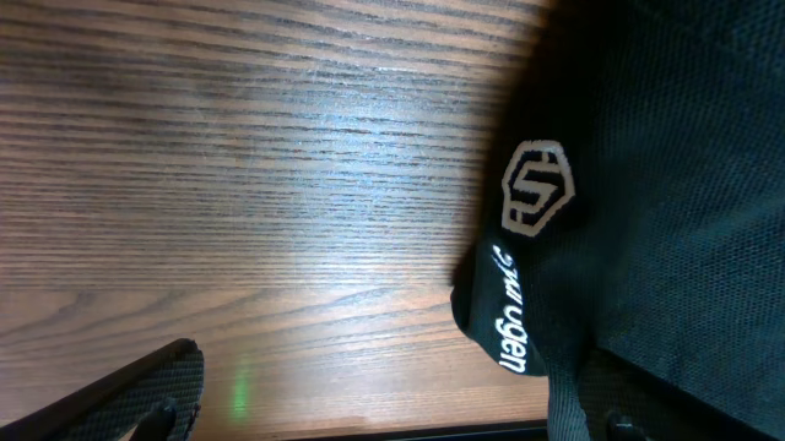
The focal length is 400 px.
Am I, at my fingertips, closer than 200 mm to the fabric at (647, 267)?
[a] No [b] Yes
[b]
